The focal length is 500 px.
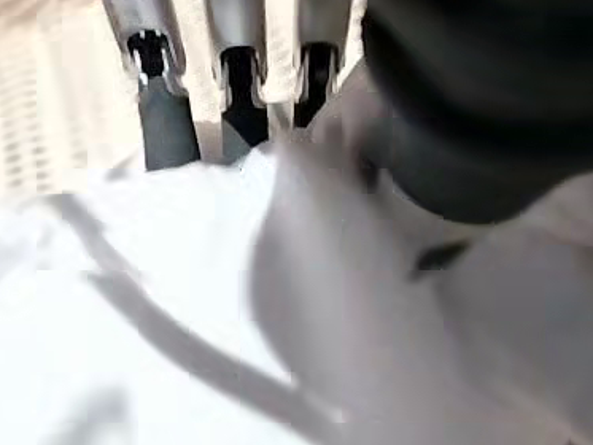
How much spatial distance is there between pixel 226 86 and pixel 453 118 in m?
0.065

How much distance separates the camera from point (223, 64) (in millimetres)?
116

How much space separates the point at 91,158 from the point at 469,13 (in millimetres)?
171

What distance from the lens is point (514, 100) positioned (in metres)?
0.061

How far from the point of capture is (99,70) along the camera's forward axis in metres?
0.206

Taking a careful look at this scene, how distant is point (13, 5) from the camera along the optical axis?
8.41 inches

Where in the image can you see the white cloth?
[80, 401]

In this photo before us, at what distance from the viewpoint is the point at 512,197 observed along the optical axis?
79 mm

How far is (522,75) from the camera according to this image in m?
0.057

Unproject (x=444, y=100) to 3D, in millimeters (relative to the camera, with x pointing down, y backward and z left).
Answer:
(-15, -65, -18)

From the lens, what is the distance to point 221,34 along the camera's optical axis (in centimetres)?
11.3

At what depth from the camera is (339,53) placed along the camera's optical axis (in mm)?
116

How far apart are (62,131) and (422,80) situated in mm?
178

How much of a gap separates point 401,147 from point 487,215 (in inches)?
0.79

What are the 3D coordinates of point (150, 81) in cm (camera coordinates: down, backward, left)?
(-3.2, -11.1, 3.3)
